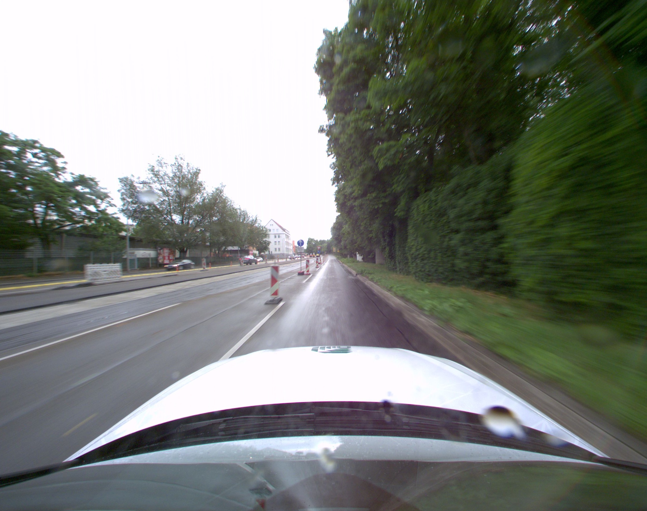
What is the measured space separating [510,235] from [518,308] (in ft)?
5.92

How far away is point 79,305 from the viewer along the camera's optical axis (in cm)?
808

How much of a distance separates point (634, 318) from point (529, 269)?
1.50 metres

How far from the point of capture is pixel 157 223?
120 ft

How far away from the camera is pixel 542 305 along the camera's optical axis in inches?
185

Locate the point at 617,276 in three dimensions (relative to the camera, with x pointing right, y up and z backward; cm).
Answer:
(451, -34, -377)

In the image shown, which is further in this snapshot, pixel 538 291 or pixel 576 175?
pixel 538 291

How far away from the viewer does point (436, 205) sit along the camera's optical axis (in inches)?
400

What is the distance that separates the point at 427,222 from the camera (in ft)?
33.9

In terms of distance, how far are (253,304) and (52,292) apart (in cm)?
894

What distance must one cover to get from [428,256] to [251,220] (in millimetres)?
67868

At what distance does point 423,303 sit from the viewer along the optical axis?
6.24 meters

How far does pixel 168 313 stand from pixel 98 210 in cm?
2923

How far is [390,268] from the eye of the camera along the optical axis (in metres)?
20.9

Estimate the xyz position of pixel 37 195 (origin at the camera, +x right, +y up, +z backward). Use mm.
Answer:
(-28238, 5571, -23506)

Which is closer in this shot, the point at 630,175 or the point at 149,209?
the point at 630,175

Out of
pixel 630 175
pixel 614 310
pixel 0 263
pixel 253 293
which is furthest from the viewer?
pixel 0 263

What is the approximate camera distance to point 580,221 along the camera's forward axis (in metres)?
4.11

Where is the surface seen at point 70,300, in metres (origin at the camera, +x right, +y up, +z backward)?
(-8.99, -1.60, -8.46)

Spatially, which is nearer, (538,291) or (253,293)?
(538,291)

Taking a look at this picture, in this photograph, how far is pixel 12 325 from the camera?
5.77m

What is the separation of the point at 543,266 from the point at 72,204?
3372 centimetres

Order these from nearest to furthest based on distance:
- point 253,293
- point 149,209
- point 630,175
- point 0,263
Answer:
point 630,175 < point 253,293 < point 0,263 < point 149,209
